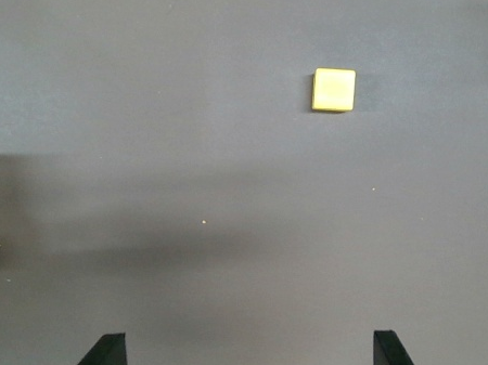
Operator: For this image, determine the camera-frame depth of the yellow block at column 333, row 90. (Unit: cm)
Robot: 53.2
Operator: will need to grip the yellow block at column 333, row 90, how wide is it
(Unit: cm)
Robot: 5.5
